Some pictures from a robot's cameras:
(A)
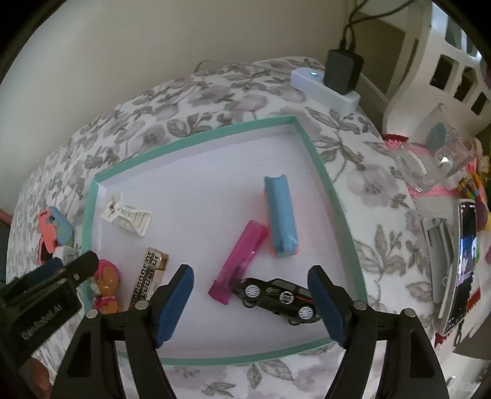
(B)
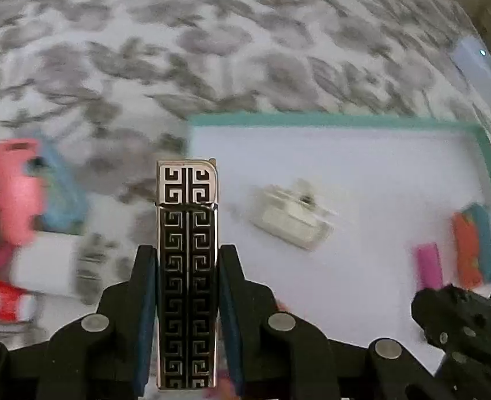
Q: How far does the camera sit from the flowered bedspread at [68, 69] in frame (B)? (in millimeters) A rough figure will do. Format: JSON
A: {"answer_mm": 289}
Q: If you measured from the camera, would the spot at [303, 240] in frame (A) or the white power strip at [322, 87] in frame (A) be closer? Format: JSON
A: {"answer": "spot at [303, 240] in frame (A)"}
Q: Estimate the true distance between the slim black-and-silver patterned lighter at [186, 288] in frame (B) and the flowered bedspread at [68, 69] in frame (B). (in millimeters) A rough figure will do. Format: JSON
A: {"answer_mm": 276}
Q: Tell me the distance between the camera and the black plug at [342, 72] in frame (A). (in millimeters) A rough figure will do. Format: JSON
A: {"answer_mm": 178}
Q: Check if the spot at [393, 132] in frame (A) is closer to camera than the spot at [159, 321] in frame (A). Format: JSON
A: {"answer": false}
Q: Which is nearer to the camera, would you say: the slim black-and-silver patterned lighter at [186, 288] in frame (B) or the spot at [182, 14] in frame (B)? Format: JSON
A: {"answer": "slim black-and-silver patterned lighter at [186, 288] in frame (B)"}
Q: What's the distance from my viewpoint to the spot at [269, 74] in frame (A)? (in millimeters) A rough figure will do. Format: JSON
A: {"answer_mm": 288}
